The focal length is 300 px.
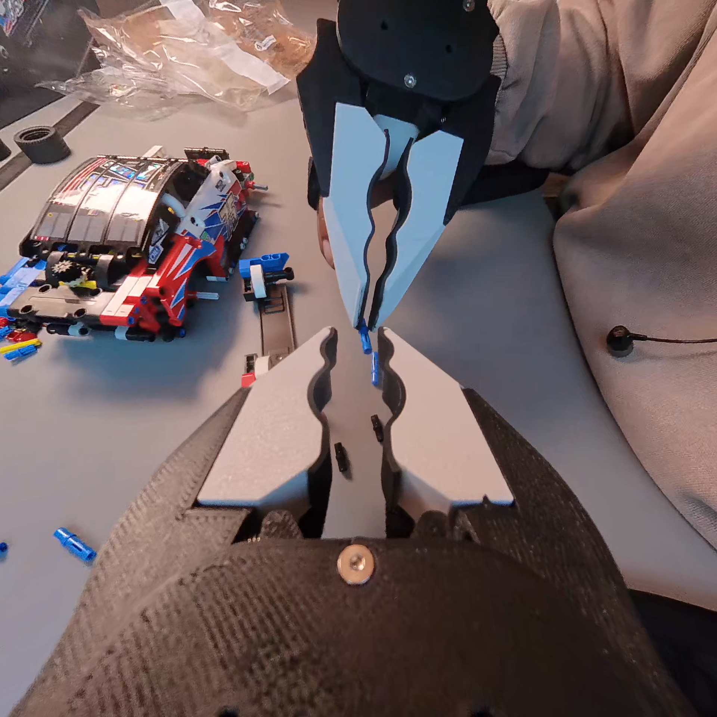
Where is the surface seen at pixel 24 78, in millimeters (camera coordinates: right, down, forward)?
(-454, -380, 409)

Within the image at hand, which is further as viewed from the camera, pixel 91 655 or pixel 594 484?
pixel 594 484

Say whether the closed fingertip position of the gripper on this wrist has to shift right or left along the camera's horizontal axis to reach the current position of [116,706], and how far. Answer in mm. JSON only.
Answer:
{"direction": "left", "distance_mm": 30}

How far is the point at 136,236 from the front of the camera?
189 millimetres

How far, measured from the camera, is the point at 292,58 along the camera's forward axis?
0.469 metres

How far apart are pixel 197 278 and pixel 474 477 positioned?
0.868ft

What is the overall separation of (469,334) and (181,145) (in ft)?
1.395

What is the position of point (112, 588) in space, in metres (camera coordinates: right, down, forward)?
(-0.041, 0.038, 0.050)

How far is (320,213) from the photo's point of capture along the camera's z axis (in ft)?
0.565

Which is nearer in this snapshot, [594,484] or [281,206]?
[594,484]

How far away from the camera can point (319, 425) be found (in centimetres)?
8.1

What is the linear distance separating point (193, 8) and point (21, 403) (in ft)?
1.989

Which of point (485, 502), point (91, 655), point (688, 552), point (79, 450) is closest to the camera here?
point (91, 655)

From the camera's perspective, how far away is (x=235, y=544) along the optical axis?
5.6cm

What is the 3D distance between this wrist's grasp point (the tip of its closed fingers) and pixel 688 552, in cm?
20.3

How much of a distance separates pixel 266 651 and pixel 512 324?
0.791 ft

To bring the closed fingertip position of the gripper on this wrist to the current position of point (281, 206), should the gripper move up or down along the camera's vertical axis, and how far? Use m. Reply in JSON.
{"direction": "up", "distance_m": 0.143}

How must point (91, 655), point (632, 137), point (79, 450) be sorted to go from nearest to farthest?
1. point (91, 655)
2. point (79, 450)
3. point (632, 137)

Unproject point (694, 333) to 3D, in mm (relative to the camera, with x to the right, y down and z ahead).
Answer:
(189, -14, 169)

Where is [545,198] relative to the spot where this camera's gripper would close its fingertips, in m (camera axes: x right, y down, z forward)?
(0.201, -0.159, 0.172)

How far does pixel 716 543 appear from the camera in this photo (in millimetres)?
153

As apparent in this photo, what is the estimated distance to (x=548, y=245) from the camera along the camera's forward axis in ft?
0.924

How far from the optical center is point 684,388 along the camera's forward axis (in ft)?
0.548

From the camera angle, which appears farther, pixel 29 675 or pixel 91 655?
pixel 29 675

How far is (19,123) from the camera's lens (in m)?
0.409

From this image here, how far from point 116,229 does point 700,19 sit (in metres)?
0.413

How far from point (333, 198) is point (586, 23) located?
28.4 centimetres
